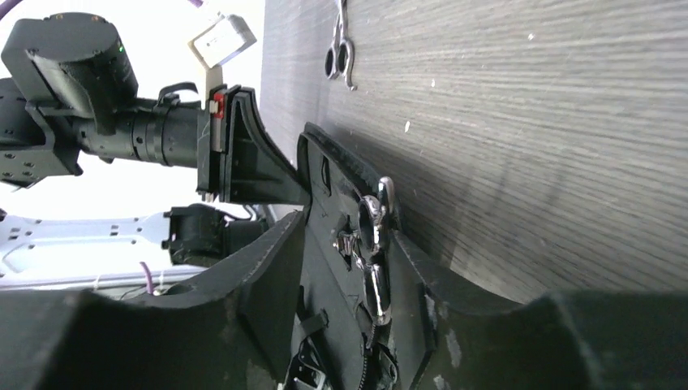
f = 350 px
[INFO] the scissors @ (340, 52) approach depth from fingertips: 7.3 inches
